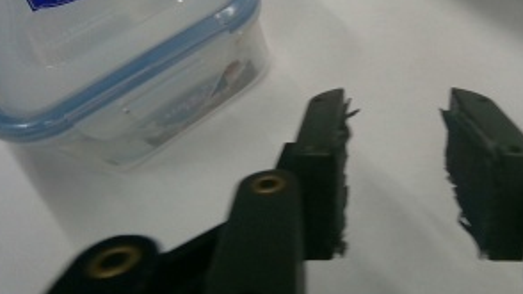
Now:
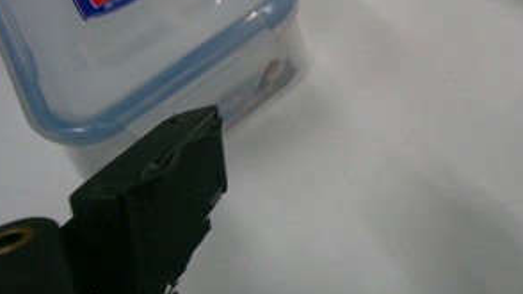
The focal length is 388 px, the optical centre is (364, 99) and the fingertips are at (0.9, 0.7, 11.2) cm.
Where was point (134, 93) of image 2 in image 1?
[84, 90]
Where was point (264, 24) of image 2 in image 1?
[225, 26]
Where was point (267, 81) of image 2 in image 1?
[226, 82]
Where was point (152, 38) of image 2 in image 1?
[107, 33]
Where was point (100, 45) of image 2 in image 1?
[50, 38]
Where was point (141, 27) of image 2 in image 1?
[96, 21]
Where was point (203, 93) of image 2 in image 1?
[159, 92]
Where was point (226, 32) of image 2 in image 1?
[187, 32]
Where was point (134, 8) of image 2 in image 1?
[89, 1]
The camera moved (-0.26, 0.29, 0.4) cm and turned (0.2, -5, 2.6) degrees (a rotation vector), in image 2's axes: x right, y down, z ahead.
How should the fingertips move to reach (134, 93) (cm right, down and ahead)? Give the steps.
Match in image 1: (84, 90)
Lens distortion: small
Corrected for the turn = (84, 90) rotated by (-0.2, 5, -2.6) degrees = (132, 103)
Shift in y = 103 - 93 = 10 px
Pixels from centre = 103 - 99 = 4 px
Depth = (focal length * move down - pixels from centre * move ahead) / shift = (388 * 0.29 - 4 * 0.4) / 10 = (112.52 - 1.6) / 10 = 110.92 / 10 = 11.1 cm
Right of the camera = (x - centre x) * depth / focal length = (134 - 364) * 11.1 / 388 = -6.6 cm
Down from the camera = (y - centre y) * depth / focal length = (93 - 99) * 11.1 / 388 = -0.2 cm
From the fingertips = (right, down, depth) - fingertips = (-6.6, -0.2, 11.1) - (0.9, 0.7, 11.2) = (-7.5, -0.9, -0.1) cm
Would the fingertips close on that exact spot? no
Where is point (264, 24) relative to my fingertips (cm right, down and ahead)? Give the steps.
Match in image 1: (225, 26)
Lens distortion: small
Corrected for the turn = (225, 26) rotated by (-0.2, 5, -2.6) degrees = (259, 35)
Shift in y = 35 - 24 = 11 px
Pixels from centre = 35 - 99 = -64 px
Depth = (focal length * move down - pixels from centre * move ahead) / shift = (388 * 0.29 - (-64) * 0.4) / 11 = (112.52 - (-25.6)) / 11 = 138.12 / 11 = 12.6 cm
Right of the camera = (x - centre x) * depth / focal length = (264 - 364) * 12.6 / 388 = -3.2 cm
Down from the camera = (y - centre y) * depth / focal length = (24 - 99) * 12.6 / 388 = -2.4 cm
From the fingertips = (right, down, depth) - fingertips = (-3.2, -2.4, 12.6) - (0.9, 0.7, 11.2) = (-4.1, -3.1, 1.4) cm
Would the fingertips close on that exact spot? no
